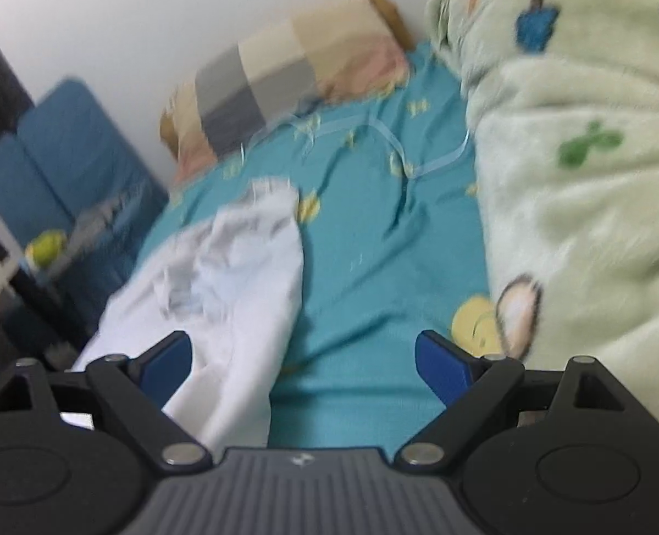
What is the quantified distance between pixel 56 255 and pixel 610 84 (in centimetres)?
144.1

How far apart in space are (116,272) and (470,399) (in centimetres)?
126.4

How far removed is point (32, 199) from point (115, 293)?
613 millimetres

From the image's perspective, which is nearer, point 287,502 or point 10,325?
point 287,502

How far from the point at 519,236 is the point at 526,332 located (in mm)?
65

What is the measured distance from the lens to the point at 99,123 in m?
1.260

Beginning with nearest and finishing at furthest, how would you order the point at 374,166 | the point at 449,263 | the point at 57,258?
the point at 449,263
the point at 374,166
the point at 57,258

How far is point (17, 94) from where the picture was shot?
1223 millimetres

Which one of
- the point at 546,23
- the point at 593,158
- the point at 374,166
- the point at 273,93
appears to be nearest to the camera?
the point at 593,158

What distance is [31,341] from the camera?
1206 millimetres

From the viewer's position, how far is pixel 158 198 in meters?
1.354

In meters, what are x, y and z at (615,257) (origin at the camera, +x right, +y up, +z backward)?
(0.124, 0.002, -0.146)

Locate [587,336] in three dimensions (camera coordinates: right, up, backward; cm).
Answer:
(10.4, -2.9, -13.9)

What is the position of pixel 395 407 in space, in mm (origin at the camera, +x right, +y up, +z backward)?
(51, -107, -297)

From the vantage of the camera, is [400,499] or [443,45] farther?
[443,45]

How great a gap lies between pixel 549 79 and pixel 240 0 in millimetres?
1183

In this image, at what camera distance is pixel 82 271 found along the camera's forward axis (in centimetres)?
108.7

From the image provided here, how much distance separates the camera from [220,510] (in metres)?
0.047

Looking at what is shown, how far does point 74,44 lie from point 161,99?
16.66 inches

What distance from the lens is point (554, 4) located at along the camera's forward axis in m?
0.236

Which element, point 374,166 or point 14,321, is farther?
point 14,321

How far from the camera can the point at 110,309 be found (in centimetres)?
67.5

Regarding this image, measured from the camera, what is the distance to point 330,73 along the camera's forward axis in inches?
36.79
